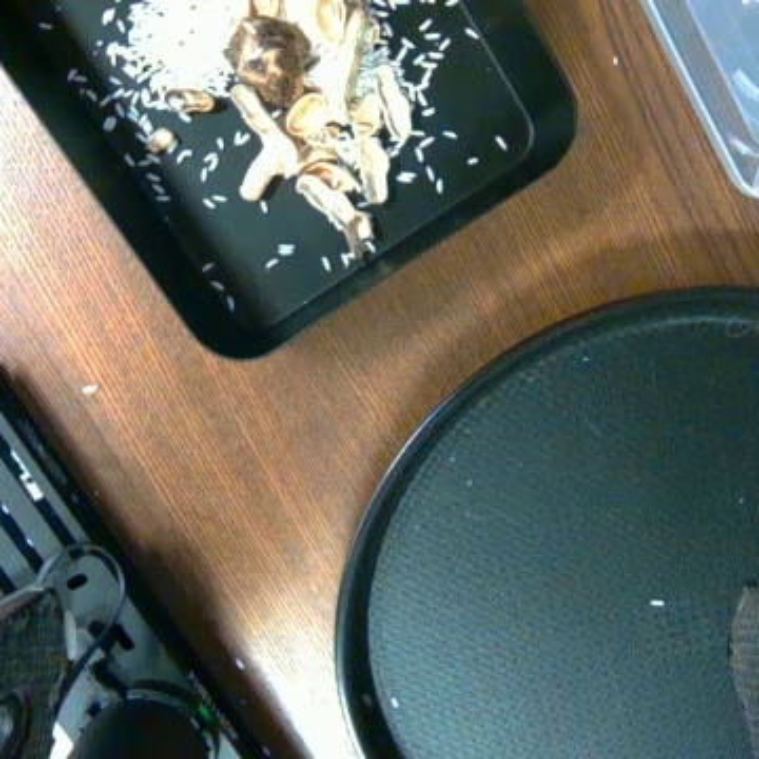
Should you shift left or right to be lined up with the small tray at pixel (251,294)?
(A) right
(B) left
B
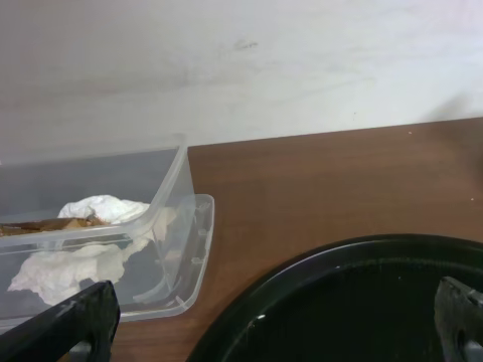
Should you shift left or right to be lined up with the shallow black tray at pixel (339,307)?
(A) left
(B) right
B
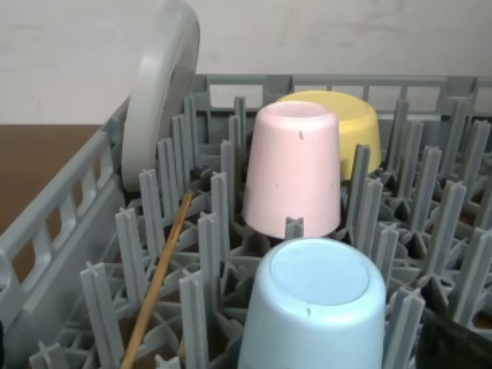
Should you shift left or right to be lined up with the pink cup?
(A) left
(B) right
B
